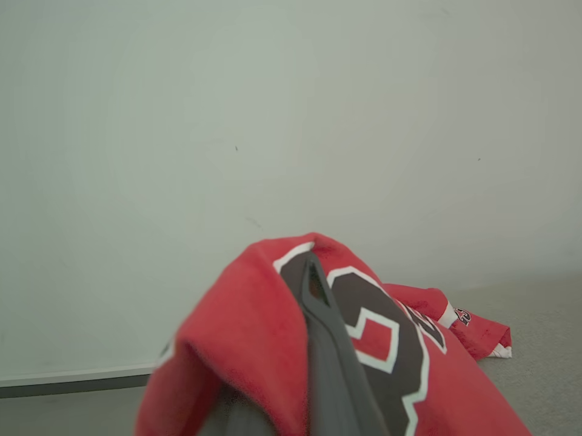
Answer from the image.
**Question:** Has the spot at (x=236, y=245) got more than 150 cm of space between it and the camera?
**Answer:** No.

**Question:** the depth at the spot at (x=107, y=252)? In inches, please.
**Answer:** About 26.2 in.

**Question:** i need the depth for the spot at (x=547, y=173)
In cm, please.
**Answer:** About 64.2 cm.

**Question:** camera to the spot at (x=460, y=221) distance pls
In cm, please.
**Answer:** About 67.4 cm.

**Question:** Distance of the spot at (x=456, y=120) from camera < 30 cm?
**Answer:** No.

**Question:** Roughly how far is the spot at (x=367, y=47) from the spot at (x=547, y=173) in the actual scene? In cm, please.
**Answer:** About 49.6 cm.

